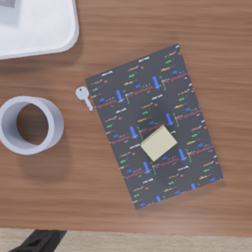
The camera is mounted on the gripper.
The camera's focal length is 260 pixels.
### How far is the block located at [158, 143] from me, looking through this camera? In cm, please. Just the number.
41.4

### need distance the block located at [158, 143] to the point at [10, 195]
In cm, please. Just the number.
29.2

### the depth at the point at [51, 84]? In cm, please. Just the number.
47.7

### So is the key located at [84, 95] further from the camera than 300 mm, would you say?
Yep.

